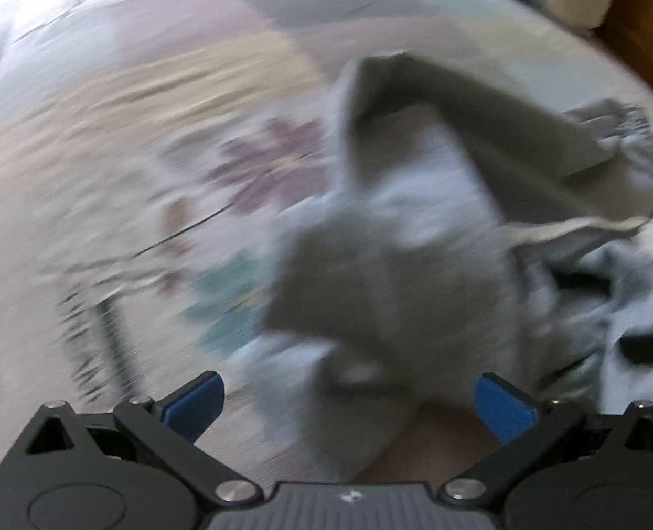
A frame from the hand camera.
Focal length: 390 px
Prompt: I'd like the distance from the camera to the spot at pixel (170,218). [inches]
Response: Roughly 8.7 in

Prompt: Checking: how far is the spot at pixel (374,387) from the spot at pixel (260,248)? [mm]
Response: Roughly 100 mm

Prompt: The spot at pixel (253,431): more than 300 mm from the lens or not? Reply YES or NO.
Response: NO

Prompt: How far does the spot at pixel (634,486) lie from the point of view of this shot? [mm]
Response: Roughly 45 mm

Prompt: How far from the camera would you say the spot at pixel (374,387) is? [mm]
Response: Roughly 167 mm

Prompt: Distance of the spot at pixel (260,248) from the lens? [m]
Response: Roughly 0.217 m

